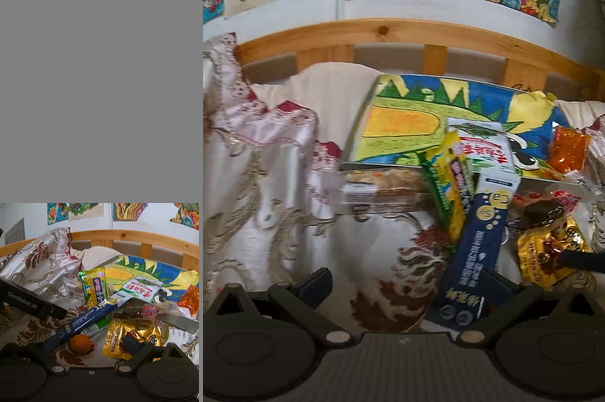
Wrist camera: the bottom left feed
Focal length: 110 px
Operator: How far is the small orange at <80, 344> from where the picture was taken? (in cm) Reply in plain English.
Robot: The small orange at <80, 344> is at a depth of 16.6 cm.
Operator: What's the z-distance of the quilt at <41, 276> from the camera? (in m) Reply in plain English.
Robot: From the lens, the quilt at <41, 276> is about 0.325 m away.
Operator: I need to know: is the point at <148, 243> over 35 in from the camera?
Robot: no
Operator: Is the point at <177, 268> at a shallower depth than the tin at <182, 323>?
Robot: no
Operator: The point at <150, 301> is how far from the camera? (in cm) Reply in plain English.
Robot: The point at <150, 301> appears at a camera distance of 25.5 cm.
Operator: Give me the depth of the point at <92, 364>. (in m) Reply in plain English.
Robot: From the viewpoint of this photo, the point at <92, 364> is 0.148 m away.
